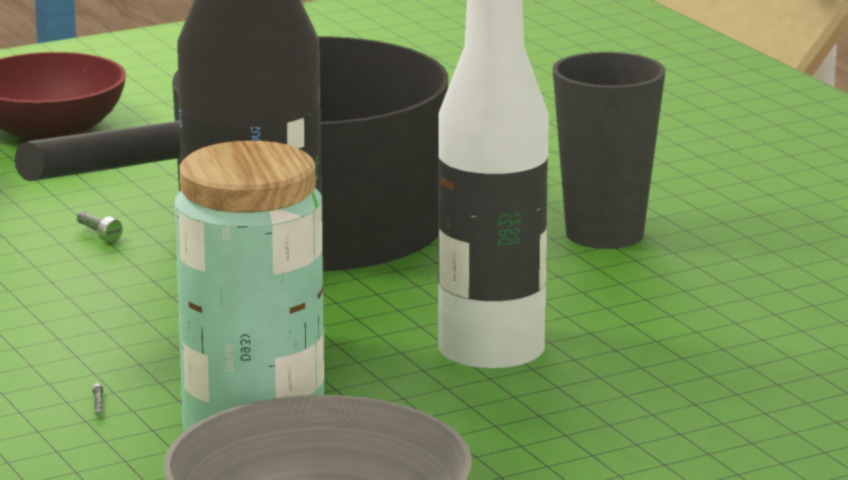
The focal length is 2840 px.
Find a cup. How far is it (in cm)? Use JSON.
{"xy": [607, 144], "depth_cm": 170.8}
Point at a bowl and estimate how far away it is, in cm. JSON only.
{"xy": [57, 93], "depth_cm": 197.6}
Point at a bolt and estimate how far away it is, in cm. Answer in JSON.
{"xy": [103, 227], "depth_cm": 174.2}
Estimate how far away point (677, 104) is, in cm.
199.2
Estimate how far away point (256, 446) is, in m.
1.441
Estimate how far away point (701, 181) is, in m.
1.850
